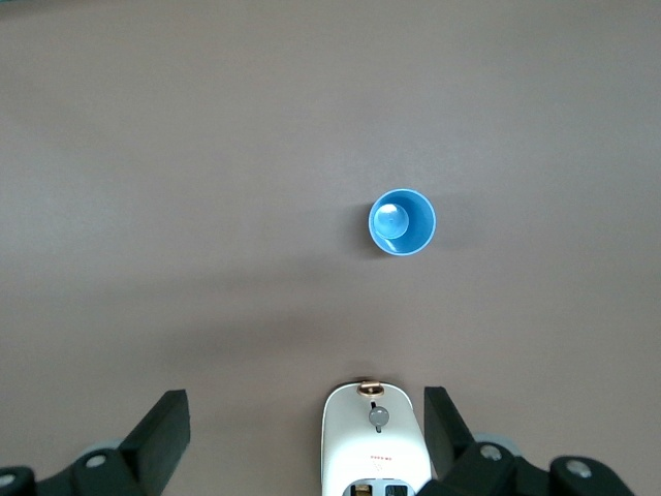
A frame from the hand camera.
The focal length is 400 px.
With respect to the gripper tips, the lateral displacement of the toaster at pixel x=374, y=445 is 6 cm right.
To line the gripper up with the toaster at pixel x=374, y=445 in its own frame, it must move 20 cm down.
To be level with the toaster at pixel x=374, y=445, the gripper must still advance 28 cm.
